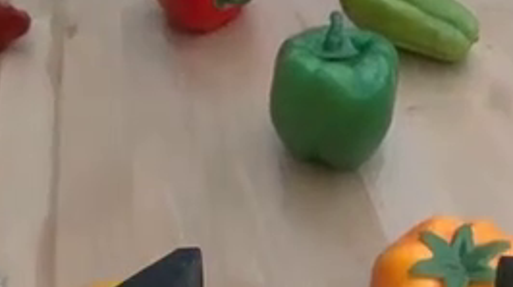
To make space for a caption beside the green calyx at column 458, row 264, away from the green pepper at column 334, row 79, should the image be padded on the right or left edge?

Right

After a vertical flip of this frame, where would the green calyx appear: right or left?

Right

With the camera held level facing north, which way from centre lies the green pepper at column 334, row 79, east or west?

East

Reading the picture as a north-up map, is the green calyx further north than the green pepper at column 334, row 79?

No

